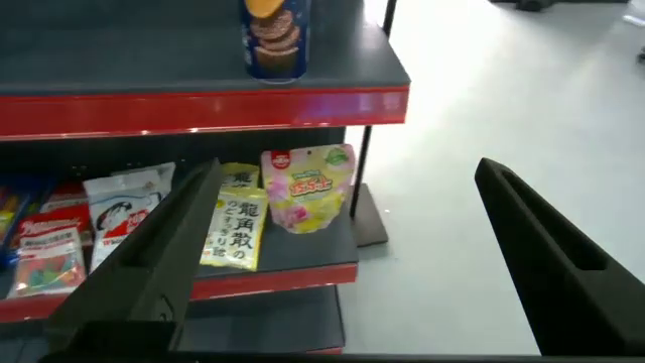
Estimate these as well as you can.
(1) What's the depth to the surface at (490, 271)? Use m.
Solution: 1.26 m
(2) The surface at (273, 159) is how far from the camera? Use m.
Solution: 0.59 m
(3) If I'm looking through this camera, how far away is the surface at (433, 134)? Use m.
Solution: 1.74 m
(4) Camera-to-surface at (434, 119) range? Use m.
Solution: 1.82 m
